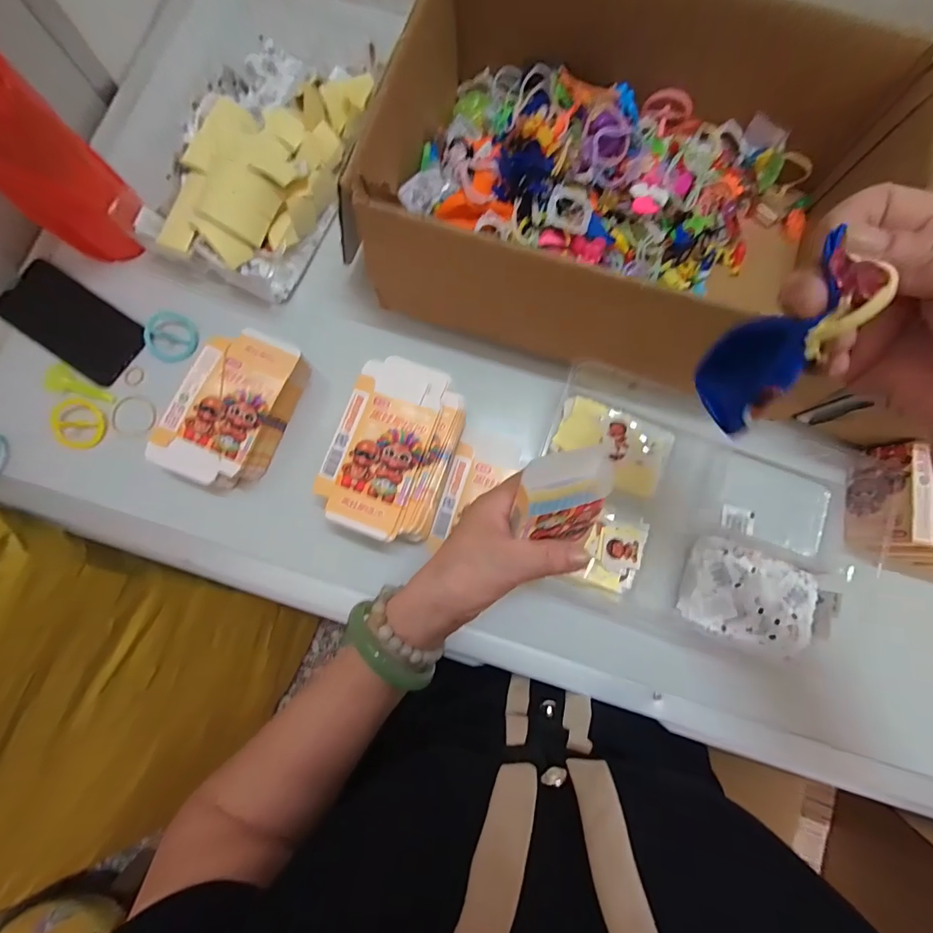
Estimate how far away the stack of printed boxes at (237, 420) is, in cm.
41.7
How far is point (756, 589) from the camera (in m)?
0.396
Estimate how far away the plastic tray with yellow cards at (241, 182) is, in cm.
45.6
